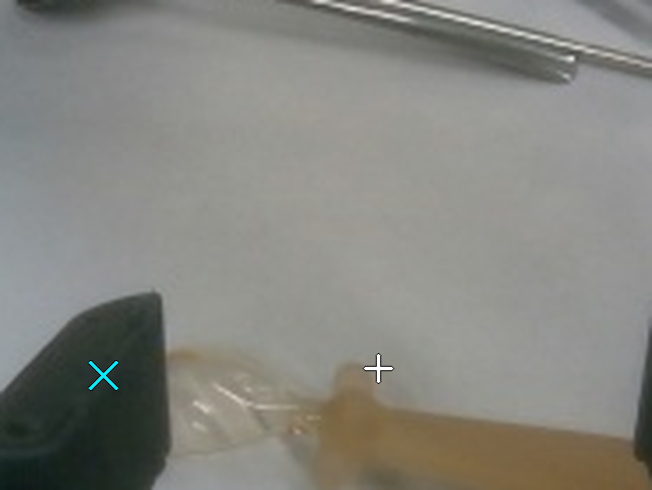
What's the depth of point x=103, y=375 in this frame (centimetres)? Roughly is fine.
8 centimeters.
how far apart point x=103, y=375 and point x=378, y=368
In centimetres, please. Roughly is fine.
11 centimeters.
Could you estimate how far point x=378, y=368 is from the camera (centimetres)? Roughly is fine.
18 centimeters.
